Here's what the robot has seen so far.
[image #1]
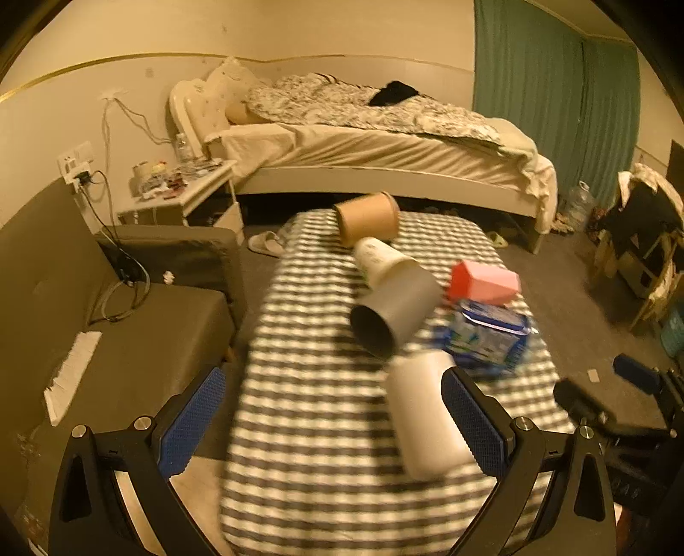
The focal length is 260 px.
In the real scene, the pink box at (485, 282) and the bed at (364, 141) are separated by 1046 mm, point to point.
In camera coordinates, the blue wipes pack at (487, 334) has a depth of 234 mm.
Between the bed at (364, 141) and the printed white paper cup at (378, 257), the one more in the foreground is the printed white paper cup.
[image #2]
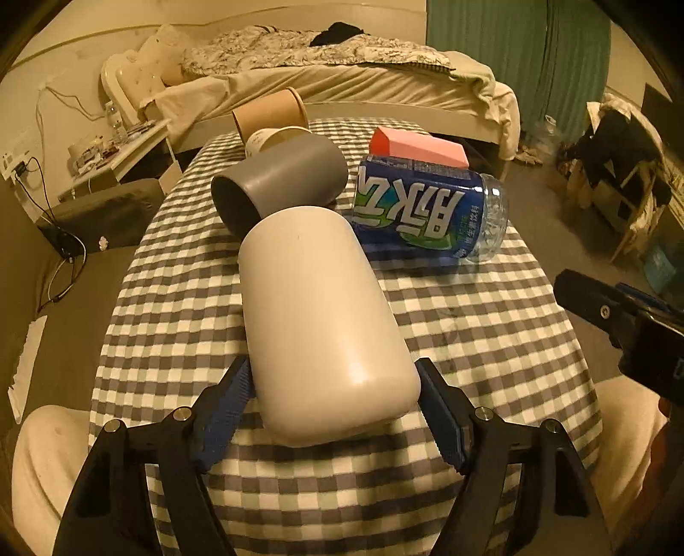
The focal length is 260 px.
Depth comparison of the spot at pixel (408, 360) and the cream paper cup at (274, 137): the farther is the cream paper cup at (274, 137).
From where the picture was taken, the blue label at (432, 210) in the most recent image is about 157 mm away.
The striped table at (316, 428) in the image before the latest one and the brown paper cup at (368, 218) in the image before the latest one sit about 302 mm from each other.
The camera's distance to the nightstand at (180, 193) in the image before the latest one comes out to 814 mm.
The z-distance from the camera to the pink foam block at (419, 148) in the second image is 212 mm.
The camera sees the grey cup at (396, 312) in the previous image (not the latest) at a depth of 254 mm.
